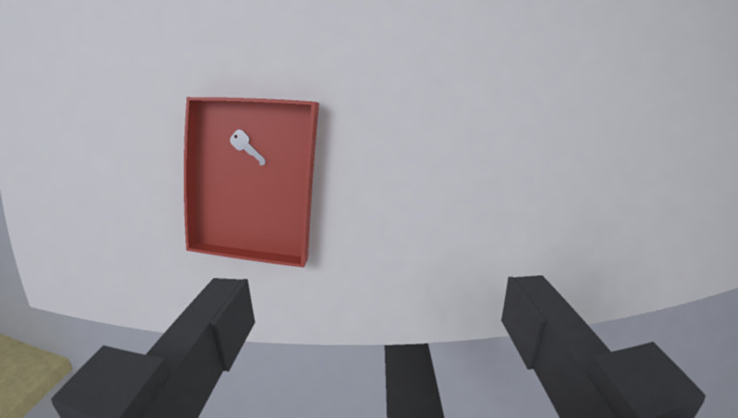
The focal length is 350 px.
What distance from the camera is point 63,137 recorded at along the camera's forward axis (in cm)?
34.6

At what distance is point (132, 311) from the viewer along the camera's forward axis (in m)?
0.403

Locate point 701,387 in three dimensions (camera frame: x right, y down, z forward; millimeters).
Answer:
(2041, 1097, 1282)

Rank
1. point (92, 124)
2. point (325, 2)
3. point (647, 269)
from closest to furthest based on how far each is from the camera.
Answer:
point (325, 2), point (92, 124), point (647, 269)

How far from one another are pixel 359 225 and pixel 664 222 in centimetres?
40.6

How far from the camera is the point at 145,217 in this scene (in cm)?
37.0

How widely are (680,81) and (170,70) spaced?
62.6 centimetres

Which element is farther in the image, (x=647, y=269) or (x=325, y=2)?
(x=647, y=269)

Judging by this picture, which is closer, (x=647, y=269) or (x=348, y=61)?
(x=348, y=61)

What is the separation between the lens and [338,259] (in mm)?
376

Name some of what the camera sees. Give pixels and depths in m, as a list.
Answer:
- key (245, 145): 0.343 m
- tray (244, 188): 0.356 m

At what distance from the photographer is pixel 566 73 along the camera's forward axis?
0.323 meters

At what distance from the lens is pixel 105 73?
0.327 meters

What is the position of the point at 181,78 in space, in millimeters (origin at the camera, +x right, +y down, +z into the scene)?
(-204, -142, 331)

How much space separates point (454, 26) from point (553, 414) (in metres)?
1.630

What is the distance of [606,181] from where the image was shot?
35.0cm

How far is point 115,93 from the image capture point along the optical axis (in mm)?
334

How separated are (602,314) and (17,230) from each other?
905mm
